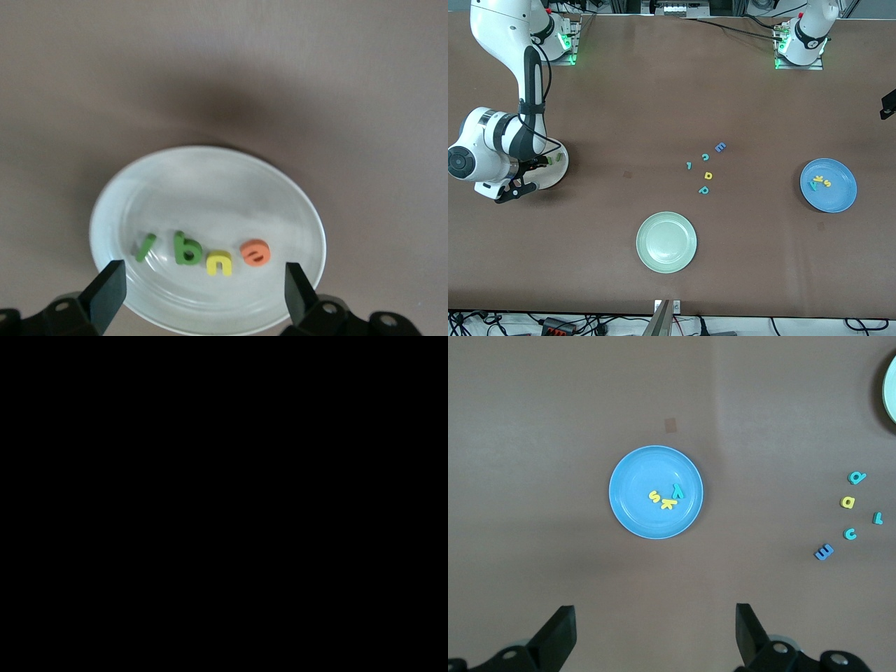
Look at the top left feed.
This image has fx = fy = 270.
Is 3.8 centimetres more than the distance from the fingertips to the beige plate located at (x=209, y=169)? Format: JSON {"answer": false}
